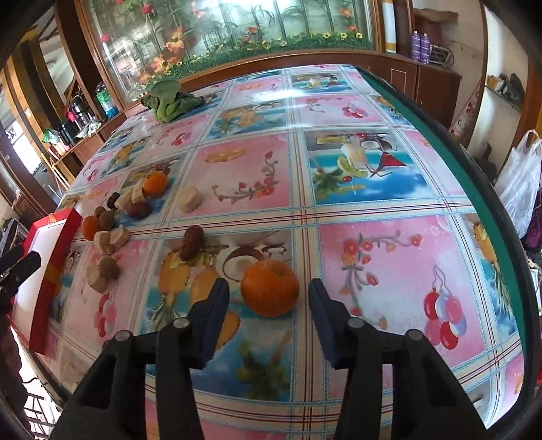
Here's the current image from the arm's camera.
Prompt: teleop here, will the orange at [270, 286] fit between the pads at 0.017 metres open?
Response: Nope

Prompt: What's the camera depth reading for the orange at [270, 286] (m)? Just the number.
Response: 0.109

